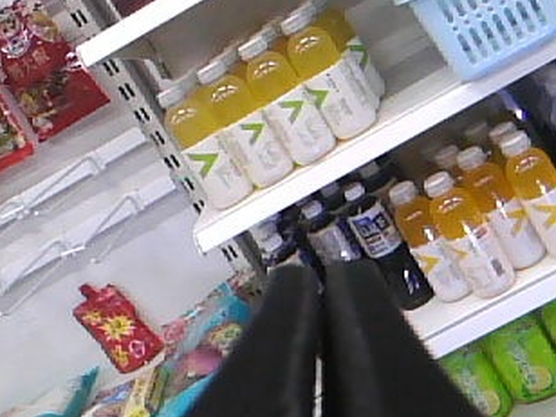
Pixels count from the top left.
depth from camera for the spot at pixel (143, 320)

~1.47 metres

Depth to the spot at pixel (340, 143), please.

~1.21 metres

Verify: the spot at pixel (457, 222) has smaller depth from the camera than the spot at pixel (361, 15).

yes

is the spot at pixel (231, 179) behind the spot at pixel (181, 201) depth-wise

no

Report the depth value at the spot at pixel (544, 255).

~1.26 metres

